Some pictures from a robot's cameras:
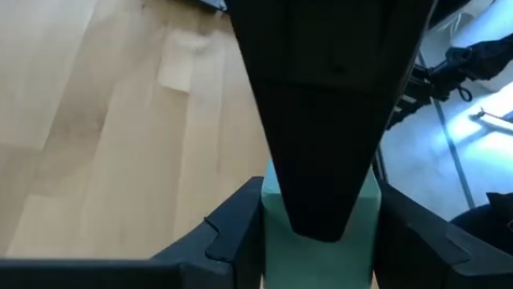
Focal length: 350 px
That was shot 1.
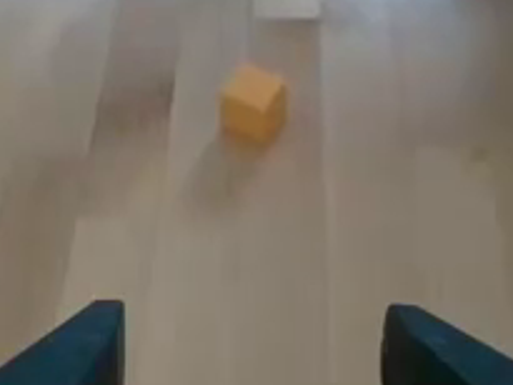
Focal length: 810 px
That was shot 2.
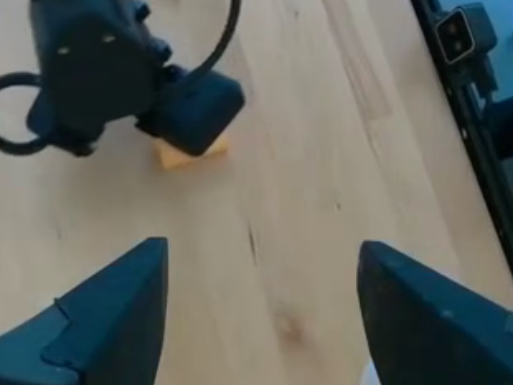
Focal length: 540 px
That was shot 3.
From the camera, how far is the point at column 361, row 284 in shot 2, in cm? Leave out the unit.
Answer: 43.7
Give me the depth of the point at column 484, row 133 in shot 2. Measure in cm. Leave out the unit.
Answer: 50.2
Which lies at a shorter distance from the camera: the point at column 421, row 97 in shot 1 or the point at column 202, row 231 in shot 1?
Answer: point at column 202, row 231 in shot 1
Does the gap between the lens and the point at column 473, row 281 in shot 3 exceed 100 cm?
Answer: No.
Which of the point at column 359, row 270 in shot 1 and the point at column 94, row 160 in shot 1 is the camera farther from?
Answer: point at column 94, row 160 in shot 1
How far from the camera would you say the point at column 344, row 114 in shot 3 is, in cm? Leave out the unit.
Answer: 53.2
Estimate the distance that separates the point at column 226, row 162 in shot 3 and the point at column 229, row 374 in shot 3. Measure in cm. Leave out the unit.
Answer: 18.8
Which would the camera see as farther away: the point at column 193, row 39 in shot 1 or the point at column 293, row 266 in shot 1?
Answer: point at column 193, row 39 in shot 1
